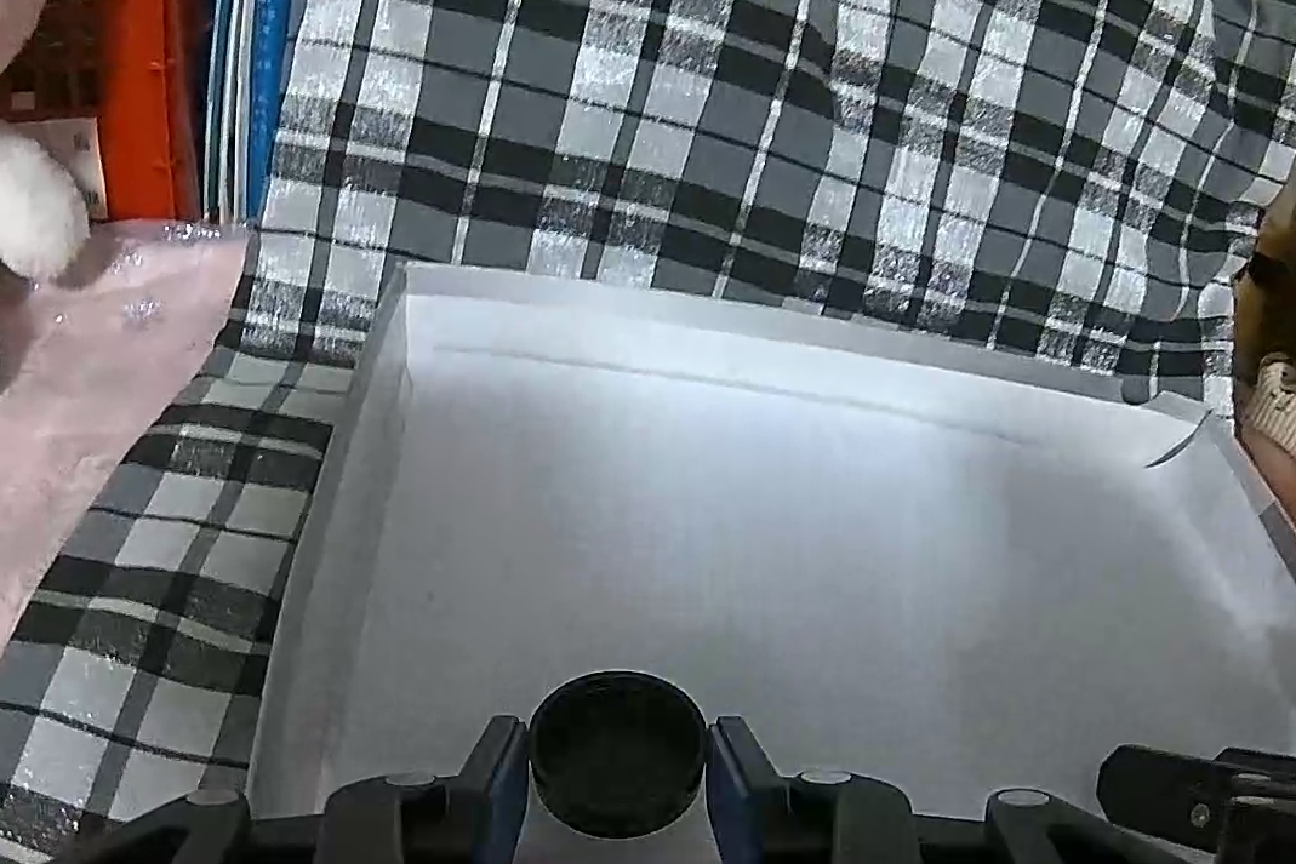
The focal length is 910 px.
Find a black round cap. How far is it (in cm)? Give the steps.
Location: (616, 744)
Edges: (619, 671), (619, 837)
Apparent size = 837 - 671 = 166 px
Real size ~ 3.0 cm
Distance = focal length * real size / apparent size = 910 * 3.0 / 166 = 16.4 cm
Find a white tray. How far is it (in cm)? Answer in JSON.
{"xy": [953, 574], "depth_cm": 24.8}
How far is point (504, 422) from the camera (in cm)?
25.7
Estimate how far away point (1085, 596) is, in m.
0.253
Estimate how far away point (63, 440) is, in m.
0.227
